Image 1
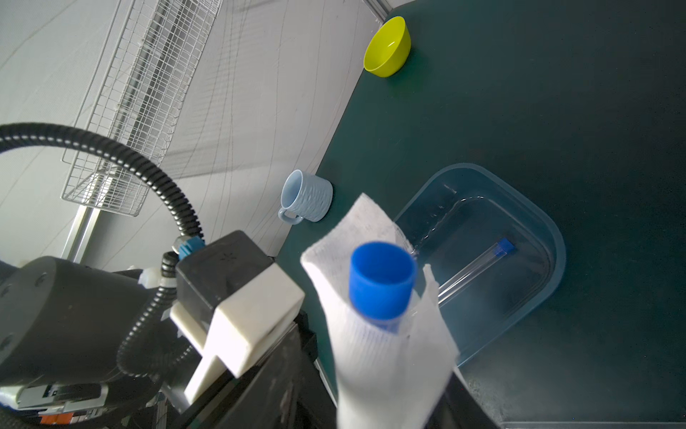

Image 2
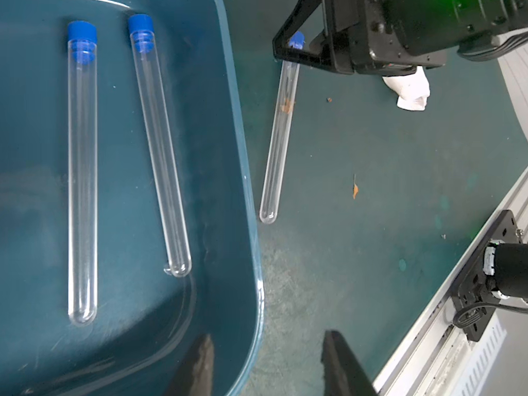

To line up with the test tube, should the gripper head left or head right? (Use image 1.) right
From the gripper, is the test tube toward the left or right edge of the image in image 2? left
